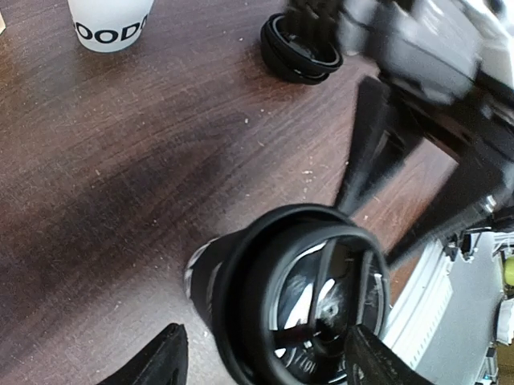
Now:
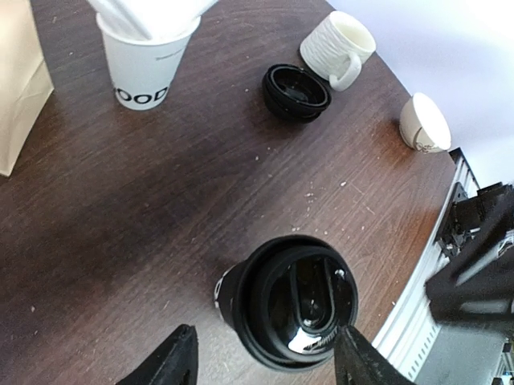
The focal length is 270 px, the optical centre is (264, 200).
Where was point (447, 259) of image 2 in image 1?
[448, 258]
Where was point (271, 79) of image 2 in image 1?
[273, 28]
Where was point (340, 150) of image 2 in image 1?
[346, 122]
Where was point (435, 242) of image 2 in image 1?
[437, 239]
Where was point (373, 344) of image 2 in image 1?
hidden
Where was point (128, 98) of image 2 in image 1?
[89, 35]
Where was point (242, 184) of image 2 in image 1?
[224, 151]
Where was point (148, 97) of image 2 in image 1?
[113, 34]
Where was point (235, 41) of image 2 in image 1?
out of view
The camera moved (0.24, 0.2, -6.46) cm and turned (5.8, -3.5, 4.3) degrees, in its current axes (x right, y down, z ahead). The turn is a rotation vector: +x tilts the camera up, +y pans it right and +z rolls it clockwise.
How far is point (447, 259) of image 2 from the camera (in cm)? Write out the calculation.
Same point in image 1: (448, 258)
Lens distortion: too large to triangulate
Depth ~ 41.7 cm
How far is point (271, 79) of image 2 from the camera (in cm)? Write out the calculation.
Same point in image 1: (273, 28)
Lens distortion: too large to triangulate
Depth ~ 30.3 cm
